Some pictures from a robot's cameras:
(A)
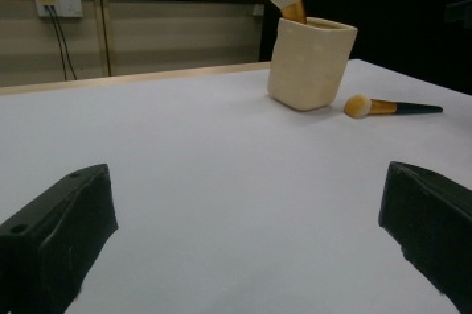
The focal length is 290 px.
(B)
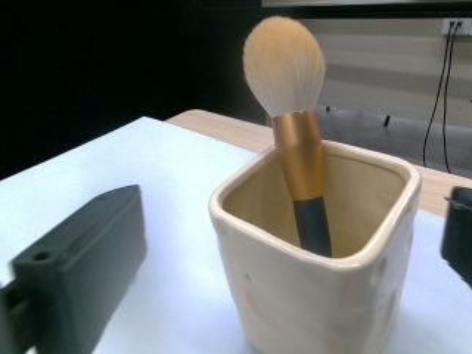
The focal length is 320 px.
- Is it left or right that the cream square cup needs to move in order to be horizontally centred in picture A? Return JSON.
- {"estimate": "left"}
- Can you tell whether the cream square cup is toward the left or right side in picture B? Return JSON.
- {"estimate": "right"}
